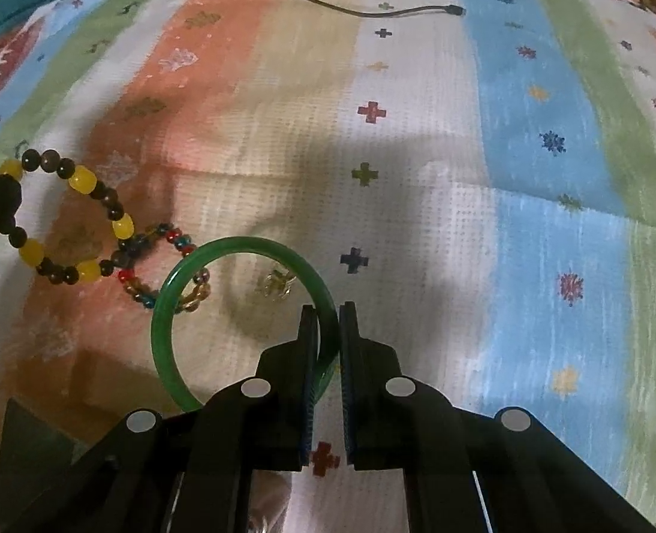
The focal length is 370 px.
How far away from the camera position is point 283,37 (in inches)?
11.40

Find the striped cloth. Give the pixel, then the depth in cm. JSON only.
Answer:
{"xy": [545, 197], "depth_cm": 21.6}

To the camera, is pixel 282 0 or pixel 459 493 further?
pixel 282 0

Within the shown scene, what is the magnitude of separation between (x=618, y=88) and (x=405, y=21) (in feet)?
0.787

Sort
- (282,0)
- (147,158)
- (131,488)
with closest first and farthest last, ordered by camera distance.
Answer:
(131,488)
(147,158)
(282,0)

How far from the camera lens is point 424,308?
0.200 meters

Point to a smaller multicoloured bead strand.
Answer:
(161, 269)

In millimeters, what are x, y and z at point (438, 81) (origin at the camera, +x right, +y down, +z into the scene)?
(89, -147, 259)

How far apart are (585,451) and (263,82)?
0.352 meters

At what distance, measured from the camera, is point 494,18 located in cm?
29.4

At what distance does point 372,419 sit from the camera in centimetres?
7.5

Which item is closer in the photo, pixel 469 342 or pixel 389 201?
pixel 469 342

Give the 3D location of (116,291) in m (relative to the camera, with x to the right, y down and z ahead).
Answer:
(-0.136, 0.019, 0.211)

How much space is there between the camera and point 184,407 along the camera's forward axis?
4.64 inches

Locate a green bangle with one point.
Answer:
(173,311)

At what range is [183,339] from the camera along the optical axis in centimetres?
20.2

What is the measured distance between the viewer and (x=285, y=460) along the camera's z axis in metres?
0.070

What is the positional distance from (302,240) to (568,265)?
0.558 ft

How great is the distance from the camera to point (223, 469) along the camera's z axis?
0.193 ft

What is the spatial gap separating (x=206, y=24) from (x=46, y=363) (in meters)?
0.341
